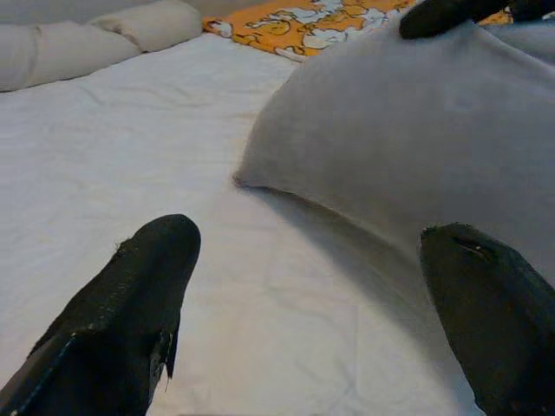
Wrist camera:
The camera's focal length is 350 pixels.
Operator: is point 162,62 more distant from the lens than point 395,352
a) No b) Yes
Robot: b
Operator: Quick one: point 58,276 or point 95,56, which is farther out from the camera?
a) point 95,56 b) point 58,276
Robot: a
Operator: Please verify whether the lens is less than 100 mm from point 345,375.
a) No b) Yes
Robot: a
